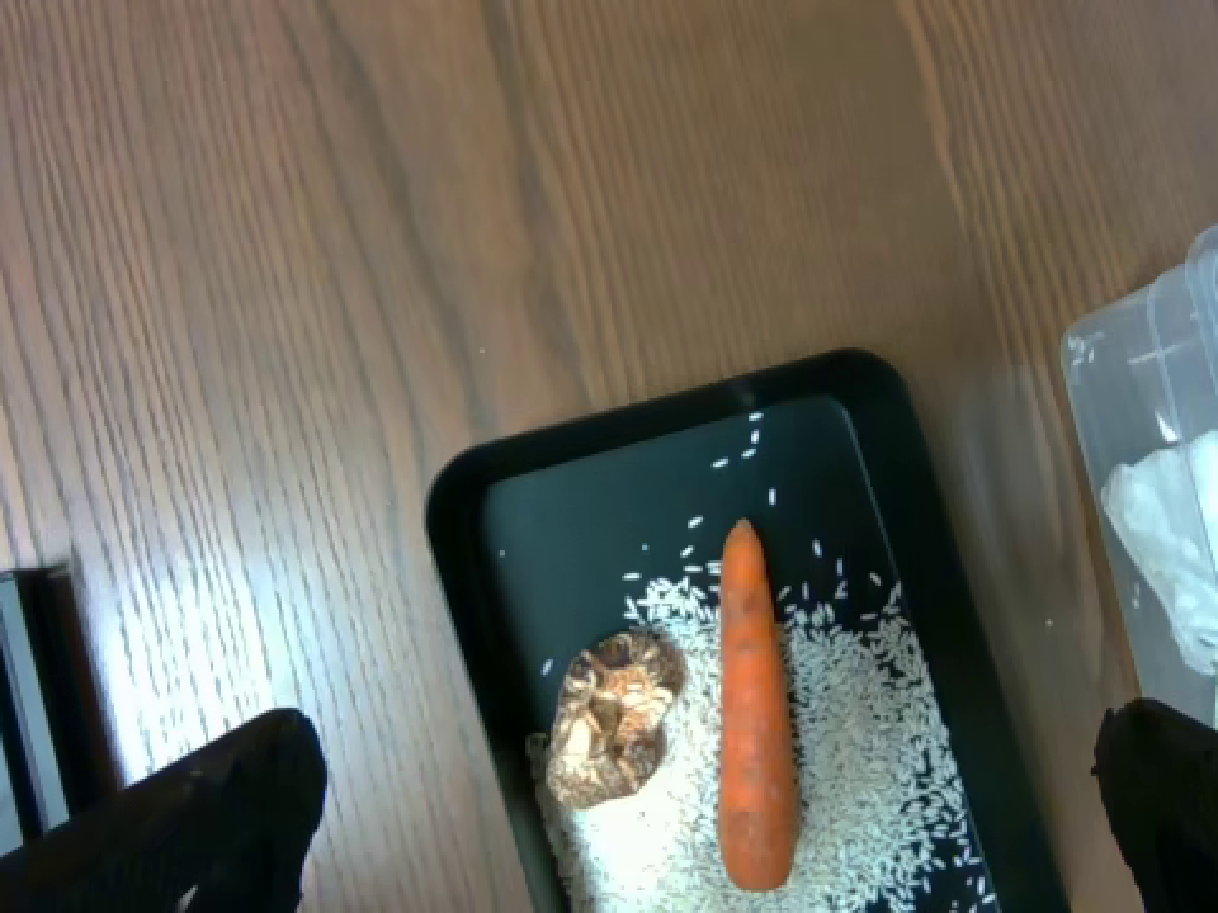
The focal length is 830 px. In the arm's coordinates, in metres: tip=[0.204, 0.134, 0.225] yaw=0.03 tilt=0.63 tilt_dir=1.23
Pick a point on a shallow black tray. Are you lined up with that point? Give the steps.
Shallow black tray: pixel (564, 505)
Where the gripper would land if lowered straight down: (556, 619)
Gap right in the picture ≈ 0.002 m
Gap up in the picture ≈ 0.043 m
Picture right, in the arm's axes = (cos(yaw), sin(yaw)) = (cos(0.03), sin(0.03)) = (1.000, 0.030)
Picture up, in the arm's axes = (-sin(yaw), cos(yaw)) = (-0.030, 1.000)
Move = gap right * picture right + gap up * picture up = 0.002 * (1.000, 0.030) + 0.043 * (-0.030, 1.000) = (0.001, 0.043) m
Goal = tip + move = (0.204, 0.134) + (0.001, 0.043) = (0.205, 0.177) m
Distance to move = sqrt(0.001^2 + 0.043^2) = 0.043 m
Lined up (within 0.02 m)? 0.043 >= 0.02, so no
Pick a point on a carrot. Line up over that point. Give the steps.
Carrot: pixel (754, 744)
Where the gripper would land if lowered straight down: (556, 619)
Gap right in the picture ≈ 0.073 m
Gap up in the picture ≈ -0.045 m
Picture right, in the arm's axes = (cos(yaw), sin(yaw)) = (cos(0.03), sin(0.03)) = (1.000, 0.030)
Picture up, in the arm's axes = (-sin(yaw), cos(yaw)) = (-0.030, 1.000)
Move = gap right * picture right + gap up * picture up = 0.073 * (1.000, 0.030) + (-0.045) * (-0.030, 1.000) = (0.074, -0.043) m
Goal = tip + move = (0.204, 0.134) + (0.074, -0.043) = (0.278, 0.091) m
Distance to move = sqrt(0.074^2 + (-0.043)^2) = 0.086 m
Lined up to begin with (within 0.02 m)? 0.086 >= 0.02, so no
